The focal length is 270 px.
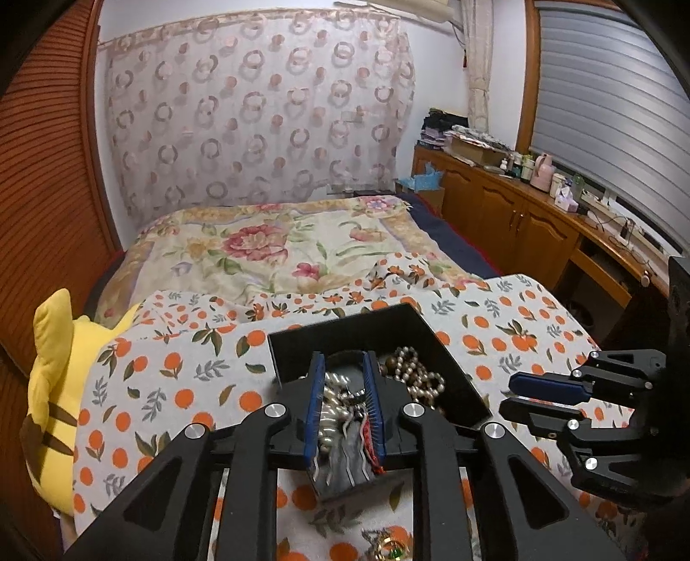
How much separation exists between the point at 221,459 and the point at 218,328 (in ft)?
0.758

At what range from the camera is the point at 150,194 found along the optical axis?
146.6 centimetres

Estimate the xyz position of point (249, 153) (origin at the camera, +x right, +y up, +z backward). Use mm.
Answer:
(-675, 991, -1598)

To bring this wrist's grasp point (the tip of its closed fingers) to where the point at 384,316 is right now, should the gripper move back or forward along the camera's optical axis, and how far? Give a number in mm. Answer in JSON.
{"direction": "forward", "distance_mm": 100}

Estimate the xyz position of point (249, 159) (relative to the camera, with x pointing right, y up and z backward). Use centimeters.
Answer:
(-67.4, 95.6, -162.9)

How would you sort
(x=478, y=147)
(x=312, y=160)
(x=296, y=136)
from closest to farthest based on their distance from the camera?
(x=478, y=147) < (x=296, y=136) < (x=312, y=160)

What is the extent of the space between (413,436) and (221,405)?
194 millimetres

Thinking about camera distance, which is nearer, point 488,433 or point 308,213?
point 488,433

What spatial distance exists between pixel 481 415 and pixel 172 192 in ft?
6.909

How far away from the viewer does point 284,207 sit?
3.979 ft

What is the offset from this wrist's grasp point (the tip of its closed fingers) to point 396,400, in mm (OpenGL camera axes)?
(17, -1, 48)

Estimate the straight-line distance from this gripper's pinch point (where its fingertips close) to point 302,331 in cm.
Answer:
8.2

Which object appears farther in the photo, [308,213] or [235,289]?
[308,213]

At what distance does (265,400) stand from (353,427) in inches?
3.19

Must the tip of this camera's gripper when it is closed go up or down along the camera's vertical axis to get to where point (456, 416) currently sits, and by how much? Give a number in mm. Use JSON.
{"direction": "down", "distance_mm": 64}

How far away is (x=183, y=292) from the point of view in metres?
0.551

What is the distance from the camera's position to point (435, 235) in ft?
3.569

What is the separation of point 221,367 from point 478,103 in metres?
2.265

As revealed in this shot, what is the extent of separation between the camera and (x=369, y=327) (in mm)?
230

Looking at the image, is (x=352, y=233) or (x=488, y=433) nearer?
(x=488, y=433)

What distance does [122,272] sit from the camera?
0.696 meters

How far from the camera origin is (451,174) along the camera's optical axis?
5.390ft

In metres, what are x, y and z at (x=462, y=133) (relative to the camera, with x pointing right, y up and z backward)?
(0.792, 1.083, -1.426)

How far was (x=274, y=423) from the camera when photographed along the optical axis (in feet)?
0.225

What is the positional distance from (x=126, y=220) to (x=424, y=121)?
254.1 centimetres

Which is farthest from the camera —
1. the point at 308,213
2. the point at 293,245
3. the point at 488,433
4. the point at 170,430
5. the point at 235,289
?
the point at 308,213

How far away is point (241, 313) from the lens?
1.964ft
